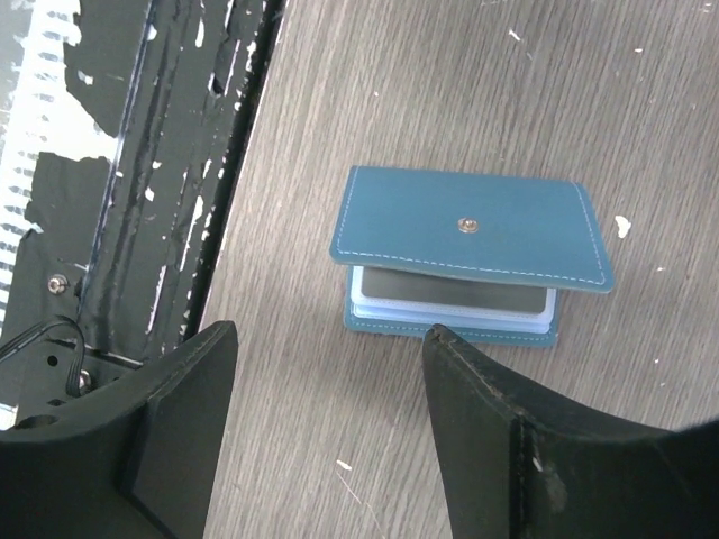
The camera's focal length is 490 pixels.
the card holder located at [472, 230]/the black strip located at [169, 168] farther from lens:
the black strip
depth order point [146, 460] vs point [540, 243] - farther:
point [540, 243]
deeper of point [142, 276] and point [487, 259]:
point [142, 276]
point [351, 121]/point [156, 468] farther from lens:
point [351, 121]
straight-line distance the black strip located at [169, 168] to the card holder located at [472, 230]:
16cm
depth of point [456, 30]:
24cm
